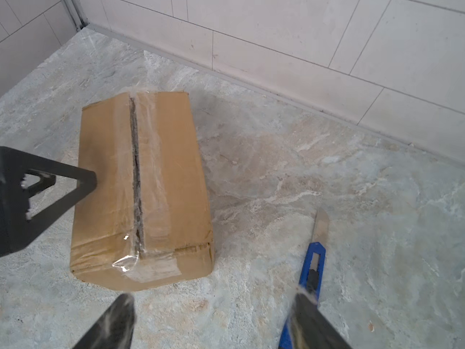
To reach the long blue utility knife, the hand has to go right.
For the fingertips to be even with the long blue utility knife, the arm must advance 19.3 centimeters.
